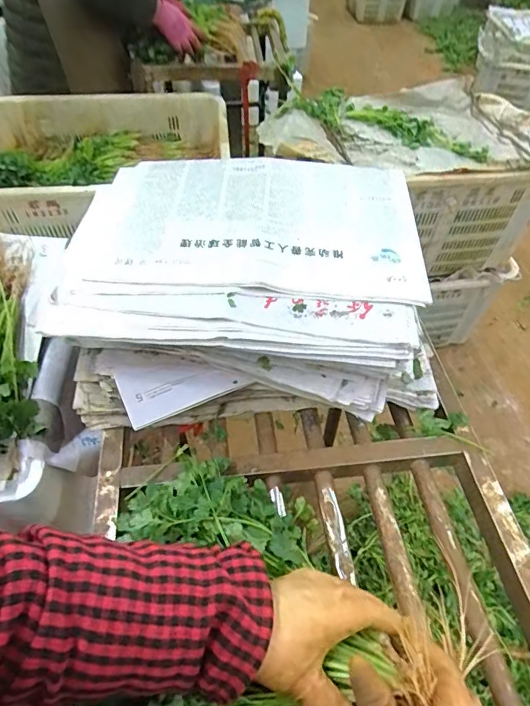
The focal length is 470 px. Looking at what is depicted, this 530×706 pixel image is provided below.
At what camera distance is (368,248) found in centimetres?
57.8

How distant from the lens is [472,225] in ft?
4.27

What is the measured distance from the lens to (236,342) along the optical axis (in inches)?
19.16

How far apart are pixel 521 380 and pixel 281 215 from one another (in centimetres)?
145.9

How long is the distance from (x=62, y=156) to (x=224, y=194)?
0.81 m

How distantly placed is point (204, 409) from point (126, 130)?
967 mm

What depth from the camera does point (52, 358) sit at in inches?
24.57

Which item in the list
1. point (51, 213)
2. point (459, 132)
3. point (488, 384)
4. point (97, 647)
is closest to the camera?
point (97, 647)

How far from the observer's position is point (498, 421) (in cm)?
156.0

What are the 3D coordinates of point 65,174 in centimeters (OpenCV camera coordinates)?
(-50.1, -45.0, 117.2)

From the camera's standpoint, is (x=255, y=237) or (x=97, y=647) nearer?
(x=97, y=647)

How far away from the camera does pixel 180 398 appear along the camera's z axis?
538 millimetres

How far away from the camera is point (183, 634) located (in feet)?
1.02

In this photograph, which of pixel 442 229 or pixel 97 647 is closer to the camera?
pixel 97 647

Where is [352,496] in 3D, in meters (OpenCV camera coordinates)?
(0.253, 0.415, 1.349)

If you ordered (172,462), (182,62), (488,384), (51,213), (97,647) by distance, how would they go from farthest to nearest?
(488,384)
(182,62)
(51,213)
(172,462)
(97,647)

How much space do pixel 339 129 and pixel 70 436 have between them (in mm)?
1154

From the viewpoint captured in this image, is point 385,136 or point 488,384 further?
point 488,384

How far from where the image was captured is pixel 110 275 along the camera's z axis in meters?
0.52

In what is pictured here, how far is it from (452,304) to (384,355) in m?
1.16

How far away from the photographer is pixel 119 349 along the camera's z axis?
0.56m

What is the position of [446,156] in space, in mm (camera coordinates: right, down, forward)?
(525, -567, 1344)

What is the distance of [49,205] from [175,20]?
0.63 meters
